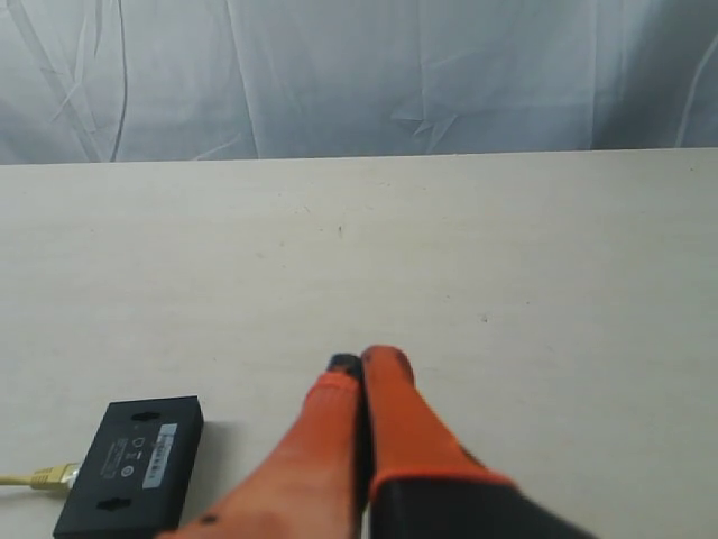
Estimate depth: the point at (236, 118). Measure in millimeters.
828 millimeters or so.

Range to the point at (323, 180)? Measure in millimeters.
Roughly 647 millimeters from the viewpoint.

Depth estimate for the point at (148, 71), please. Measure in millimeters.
Somewhere near 808 millimeters.

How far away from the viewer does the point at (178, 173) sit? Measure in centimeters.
About 69.0 centimeters.

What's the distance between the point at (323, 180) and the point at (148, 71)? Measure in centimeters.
Approximately 35.5 centimeters.

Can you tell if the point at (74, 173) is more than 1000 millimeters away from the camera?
no

